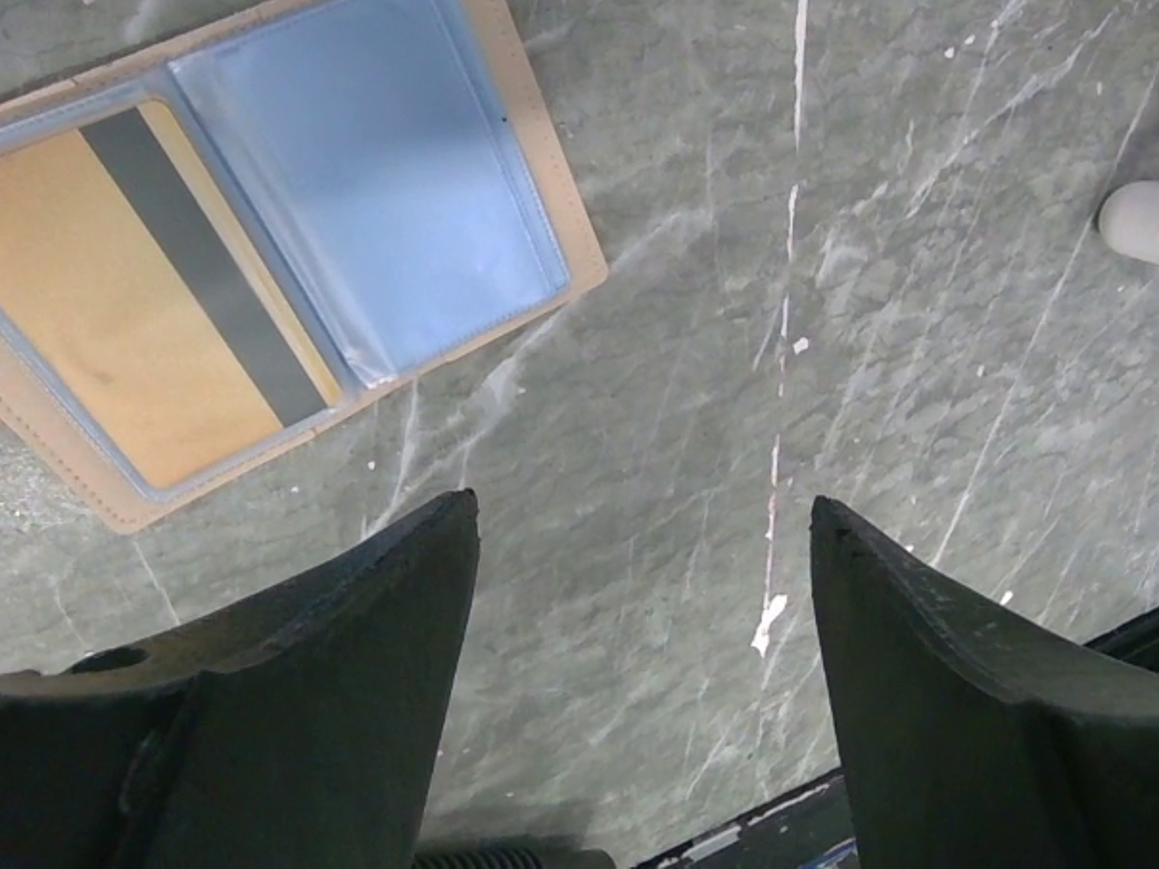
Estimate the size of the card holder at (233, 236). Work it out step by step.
Actual size ~ 13.5 cm
Opposite edges: (7, 342), (516, 136)
Apparent size = sqrt((516 - 7)**2 + (342 - 136)**2) = 549 px
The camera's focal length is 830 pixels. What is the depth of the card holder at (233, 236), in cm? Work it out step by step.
Distance = focal length * actual size / apparent size = 830 * 13.5 / 549 = 20.4 cm
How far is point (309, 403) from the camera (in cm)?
23.4
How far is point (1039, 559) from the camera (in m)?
0.48
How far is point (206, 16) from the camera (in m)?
0.20
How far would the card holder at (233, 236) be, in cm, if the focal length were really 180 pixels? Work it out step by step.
Distance = focal length * actual size / apparent size = 180 * 13.5 / 549 = 4.4 cm
